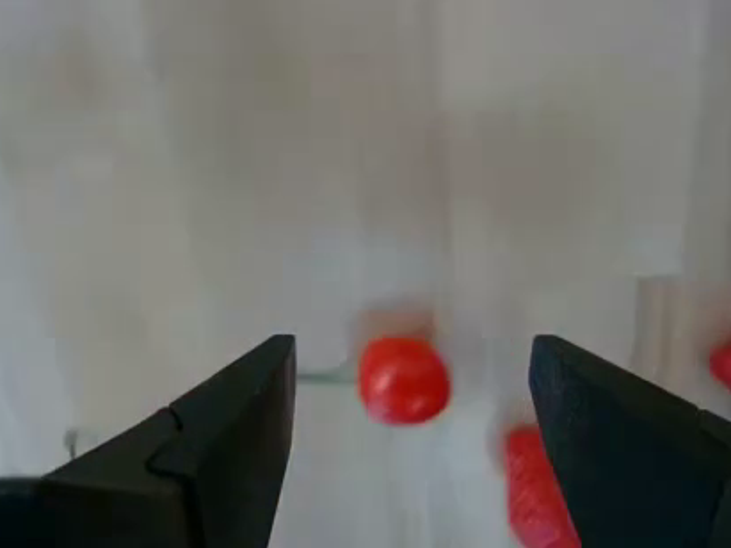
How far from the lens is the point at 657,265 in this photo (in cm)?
15.5

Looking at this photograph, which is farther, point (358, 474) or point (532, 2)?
point (358, 474)

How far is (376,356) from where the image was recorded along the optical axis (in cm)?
15.2

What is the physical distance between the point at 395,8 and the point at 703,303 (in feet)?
0.378

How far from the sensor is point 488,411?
0.562 ft

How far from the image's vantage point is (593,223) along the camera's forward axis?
150 mm

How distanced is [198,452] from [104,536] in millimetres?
20

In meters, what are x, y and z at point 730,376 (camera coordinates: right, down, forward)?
(0.104, 0.029, 0.162)

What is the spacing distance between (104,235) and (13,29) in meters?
0.052

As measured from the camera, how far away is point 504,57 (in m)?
0.135

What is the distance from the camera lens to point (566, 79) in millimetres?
137

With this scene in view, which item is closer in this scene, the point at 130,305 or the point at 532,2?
the point at 532,2

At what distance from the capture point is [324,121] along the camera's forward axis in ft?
0.461

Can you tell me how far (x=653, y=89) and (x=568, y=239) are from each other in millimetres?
42

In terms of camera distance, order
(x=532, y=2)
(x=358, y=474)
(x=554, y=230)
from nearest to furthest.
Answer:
(x=532, y=2) < (x=554, y=230) < (x=358, y=474)

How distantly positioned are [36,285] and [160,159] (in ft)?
0.166

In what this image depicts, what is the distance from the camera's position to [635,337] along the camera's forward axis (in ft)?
0.533

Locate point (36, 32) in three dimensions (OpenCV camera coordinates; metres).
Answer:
(-0.076, -0.056, 0.132)

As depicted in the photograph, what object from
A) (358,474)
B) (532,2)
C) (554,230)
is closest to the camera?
(532,2)

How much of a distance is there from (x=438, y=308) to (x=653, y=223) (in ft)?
0.201

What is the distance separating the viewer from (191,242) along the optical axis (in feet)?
0.497

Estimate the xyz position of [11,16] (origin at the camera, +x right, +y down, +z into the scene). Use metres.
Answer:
(-0.081, -0.059, 0.131)

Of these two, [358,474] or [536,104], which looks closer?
[536,104]
